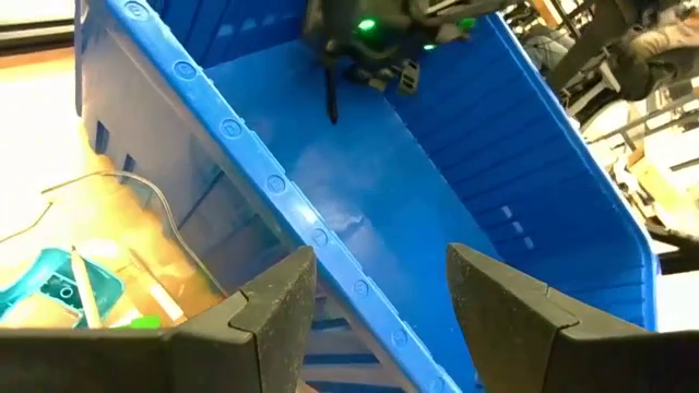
**Question:** Which of these is closer to the viewer: the spot at (625, 182) or the spot at (583, 316)?
**Answer:** That's the spot at (583, 316).

**Question:** How far is the spot at (634, 194) from where the picture was taken?
**Answer:** About 317.6 cm from the camera.

**Question:** How far does the spot at (514, 336) lie from the point of view of this shot?
**Answer:** Close to 6.9 cm.

**Question:** Of the spot at (180, 341) and the spot at (269, 309), which has the smaller depth?
**Answer:** It's the spot at (180, 341).

